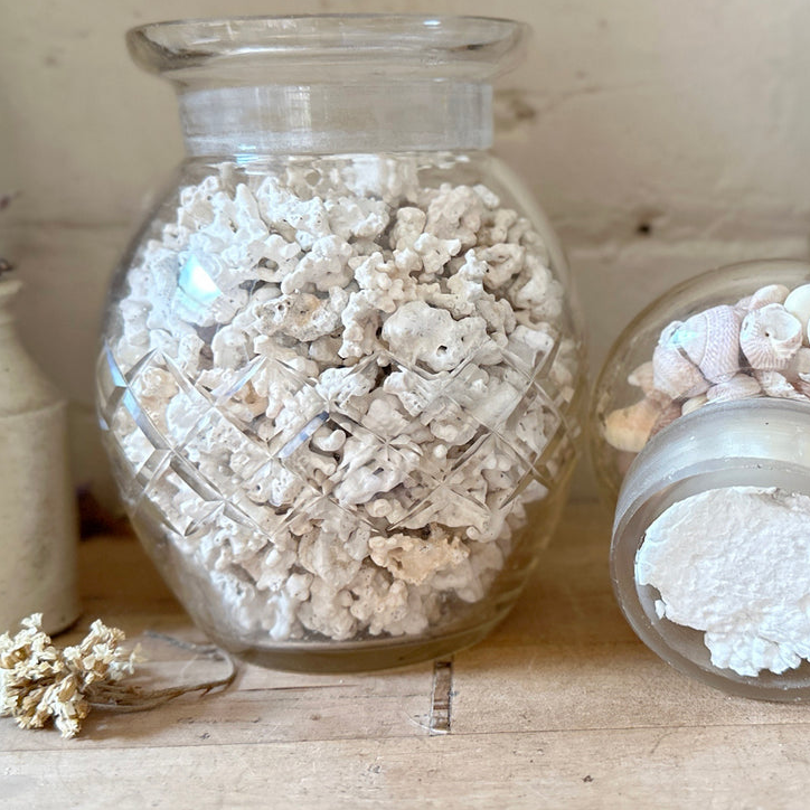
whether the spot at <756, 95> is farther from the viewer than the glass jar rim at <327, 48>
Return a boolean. True
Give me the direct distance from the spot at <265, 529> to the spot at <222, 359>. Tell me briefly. Estimated: 4.7 cm.
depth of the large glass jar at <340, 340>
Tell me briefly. Roughly 41.5 cm from the viewpoint.
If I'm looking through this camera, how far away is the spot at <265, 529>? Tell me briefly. It's 42.4 cm away.
